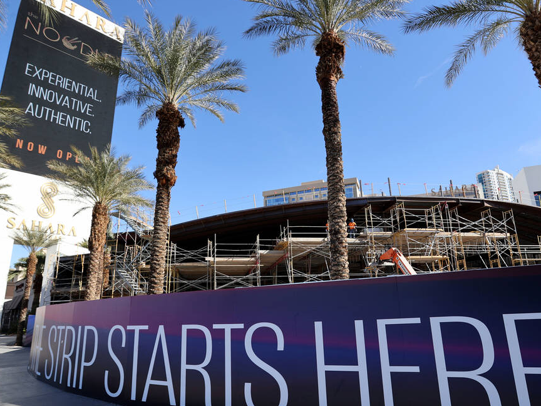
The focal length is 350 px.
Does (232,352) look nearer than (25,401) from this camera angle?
Yes

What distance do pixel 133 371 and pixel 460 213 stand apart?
2666cm

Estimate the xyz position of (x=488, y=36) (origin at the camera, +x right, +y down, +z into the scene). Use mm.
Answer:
(8808, -6675, 14257)

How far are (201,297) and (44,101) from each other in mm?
49909

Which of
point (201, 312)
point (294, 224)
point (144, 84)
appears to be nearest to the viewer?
point (201, 312)

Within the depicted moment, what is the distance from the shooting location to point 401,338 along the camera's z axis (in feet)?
13.6

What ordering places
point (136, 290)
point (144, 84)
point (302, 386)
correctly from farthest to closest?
point (136, 290), point (144, 84), point (302, 386)

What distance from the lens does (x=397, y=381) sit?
403 centimetres

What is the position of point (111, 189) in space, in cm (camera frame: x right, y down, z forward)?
(-921, -72, 2039)

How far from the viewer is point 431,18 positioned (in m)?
13.0

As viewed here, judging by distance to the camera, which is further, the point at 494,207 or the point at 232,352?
the point at 494,207

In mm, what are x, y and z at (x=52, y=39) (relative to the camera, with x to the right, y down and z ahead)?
(-28530, -21334, 47499)

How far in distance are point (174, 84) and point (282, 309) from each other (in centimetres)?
1326

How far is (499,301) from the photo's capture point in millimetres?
3781

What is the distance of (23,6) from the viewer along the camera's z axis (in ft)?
151

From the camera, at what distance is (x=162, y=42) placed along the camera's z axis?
15.7m

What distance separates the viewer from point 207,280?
2206cm

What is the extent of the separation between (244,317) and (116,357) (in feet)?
10.3

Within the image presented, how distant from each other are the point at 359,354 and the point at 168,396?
133 inches

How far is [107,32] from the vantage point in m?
53.2

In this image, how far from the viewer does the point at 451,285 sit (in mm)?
4049

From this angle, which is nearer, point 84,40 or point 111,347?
point 111,347

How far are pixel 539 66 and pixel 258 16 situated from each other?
32.2 ft
